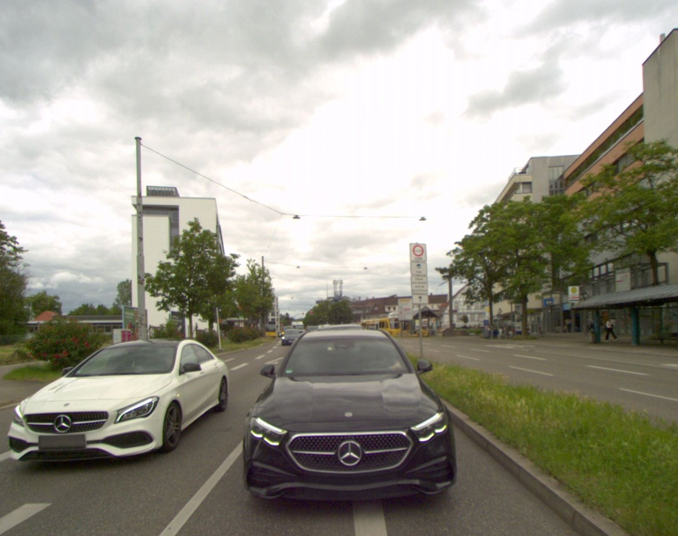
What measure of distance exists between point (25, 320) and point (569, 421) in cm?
6328

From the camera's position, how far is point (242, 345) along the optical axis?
126ft

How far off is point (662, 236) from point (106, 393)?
26.9m

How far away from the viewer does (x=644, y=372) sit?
15.0 m

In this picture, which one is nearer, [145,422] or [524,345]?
[145,422]

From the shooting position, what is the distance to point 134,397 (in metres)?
5.33

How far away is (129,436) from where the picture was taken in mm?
4750

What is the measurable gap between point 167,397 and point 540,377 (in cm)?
1194

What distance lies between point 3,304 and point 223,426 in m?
52.9

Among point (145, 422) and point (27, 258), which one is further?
point (27, 258)

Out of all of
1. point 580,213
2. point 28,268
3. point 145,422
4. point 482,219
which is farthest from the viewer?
point 28,268

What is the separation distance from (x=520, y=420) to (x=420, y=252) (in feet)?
31.6

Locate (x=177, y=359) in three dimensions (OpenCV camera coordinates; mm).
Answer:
(-2441, 1412, 6560)

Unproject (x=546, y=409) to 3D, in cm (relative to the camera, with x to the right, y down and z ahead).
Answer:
(290, 199, 592)

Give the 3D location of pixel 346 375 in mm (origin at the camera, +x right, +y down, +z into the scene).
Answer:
(107, 1506, 5978)

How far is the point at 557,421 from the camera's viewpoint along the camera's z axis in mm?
5733

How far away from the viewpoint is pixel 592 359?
798 inches

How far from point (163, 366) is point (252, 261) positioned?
165 feet

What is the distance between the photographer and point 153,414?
16.7ft

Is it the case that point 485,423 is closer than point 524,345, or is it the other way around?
point 485,423

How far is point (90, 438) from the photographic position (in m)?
4.61

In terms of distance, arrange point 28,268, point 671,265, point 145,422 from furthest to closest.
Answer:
point 28,268
point 671,265
point 145,422

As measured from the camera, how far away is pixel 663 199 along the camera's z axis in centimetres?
2755
